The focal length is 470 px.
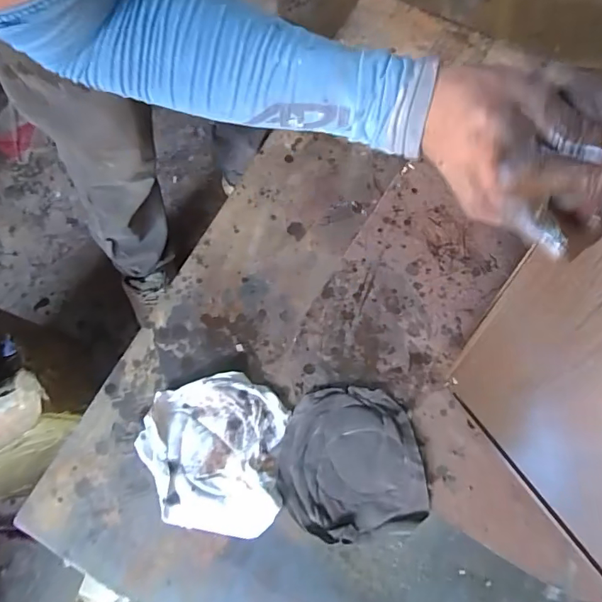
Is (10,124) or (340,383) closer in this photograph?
(340,383)

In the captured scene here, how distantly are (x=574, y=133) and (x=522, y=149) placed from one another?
35 mm

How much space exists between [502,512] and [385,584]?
15.1cm

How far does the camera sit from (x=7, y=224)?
3.730ft

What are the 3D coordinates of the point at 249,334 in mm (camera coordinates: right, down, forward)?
(-65, 42, 603)

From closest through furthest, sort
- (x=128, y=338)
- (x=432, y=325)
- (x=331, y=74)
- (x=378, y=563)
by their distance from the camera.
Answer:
(x=331, y=74)
(x=378, y=563)
(x=432, y=325)
(x=128, y=338)

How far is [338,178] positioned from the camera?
654 mm

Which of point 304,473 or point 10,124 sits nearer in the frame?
point 304,473

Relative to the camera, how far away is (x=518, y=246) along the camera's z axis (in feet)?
1.97

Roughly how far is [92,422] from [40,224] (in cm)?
74.5

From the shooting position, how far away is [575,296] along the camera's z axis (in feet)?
1.10

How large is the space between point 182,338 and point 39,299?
648mm

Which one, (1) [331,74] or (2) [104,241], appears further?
(2) [104,241]

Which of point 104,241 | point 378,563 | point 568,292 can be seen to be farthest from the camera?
point 104,241

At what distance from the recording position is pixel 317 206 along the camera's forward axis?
645 millimetres

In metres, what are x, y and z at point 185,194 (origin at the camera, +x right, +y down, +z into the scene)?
(-0.280, -0.261, 1.134)

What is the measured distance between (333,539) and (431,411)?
7.08 inches

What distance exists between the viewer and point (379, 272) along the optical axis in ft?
1.99

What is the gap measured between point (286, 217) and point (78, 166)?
323 mm

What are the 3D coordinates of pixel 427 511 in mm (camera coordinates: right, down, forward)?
(143, 235, 529)

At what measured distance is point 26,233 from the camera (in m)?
1.13

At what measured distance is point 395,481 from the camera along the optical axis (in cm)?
53.2

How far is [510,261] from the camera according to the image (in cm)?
60.1
